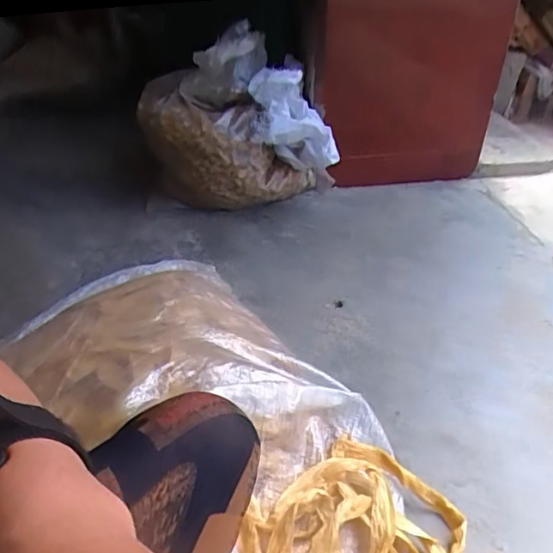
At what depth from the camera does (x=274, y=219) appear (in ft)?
4.508

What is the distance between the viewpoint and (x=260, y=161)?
133.6 cm

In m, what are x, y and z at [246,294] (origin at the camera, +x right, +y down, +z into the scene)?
(-0.065, 0.040, 1.120)

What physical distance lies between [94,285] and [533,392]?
84.5 centimetres

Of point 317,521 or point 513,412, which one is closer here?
point 317,521

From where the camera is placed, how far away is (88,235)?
4.494ft

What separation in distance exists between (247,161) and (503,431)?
0.867 m

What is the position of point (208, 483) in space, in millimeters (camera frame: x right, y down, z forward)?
(-53, 162, 401)

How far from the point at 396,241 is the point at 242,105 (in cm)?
52.0

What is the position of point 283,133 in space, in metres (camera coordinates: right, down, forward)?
(0.019, -0.367, 1.316)

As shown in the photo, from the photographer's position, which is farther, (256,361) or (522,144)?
(522,144)

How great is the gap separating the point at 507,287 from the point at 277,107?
2.302ft

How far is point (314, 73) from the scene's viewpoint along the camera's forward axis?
1.354 metres

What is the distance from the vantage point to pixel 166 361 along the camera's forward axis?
72.6 centimetres

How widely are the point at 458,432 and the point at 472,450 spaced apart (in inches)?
1.39

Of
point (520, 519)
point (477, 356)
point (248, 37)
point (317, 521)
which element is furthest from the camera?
point (248, 37)

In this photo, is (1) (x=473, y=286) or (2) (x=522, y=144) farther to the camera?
(2) (x=522, y=144)

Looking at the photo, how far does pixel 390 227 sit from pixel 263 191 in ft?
1.166

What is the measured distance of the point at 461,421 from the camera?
0.864 m

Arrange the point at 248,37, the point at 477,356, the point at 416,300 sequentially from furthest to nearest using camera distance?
the point at 248,37 → the point at 416,300 → the point at 477,356

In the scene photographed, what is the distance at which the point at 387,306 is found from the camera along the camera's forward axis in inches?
42.22

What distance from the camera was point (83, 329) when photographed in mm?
819

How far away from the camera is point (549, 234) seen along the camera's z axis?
129.0 cm
